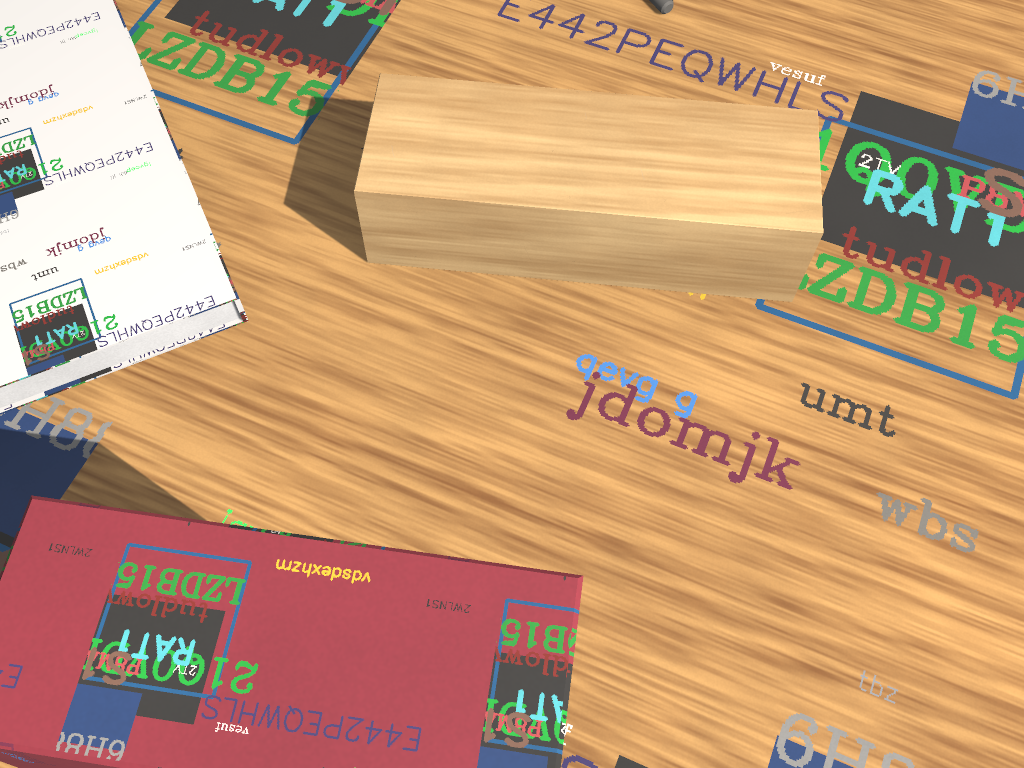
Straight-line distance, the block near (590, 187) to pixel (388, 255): 0.085 m.
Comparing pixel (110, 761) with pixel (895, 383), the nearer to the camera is pixel (110, 761).
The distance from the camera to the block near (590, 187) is 0.374 m.
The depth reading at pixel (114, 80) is 0.434 m.
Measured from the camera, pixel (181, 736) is 0.147 m away.
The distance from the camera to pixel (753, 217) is 0.368 m.
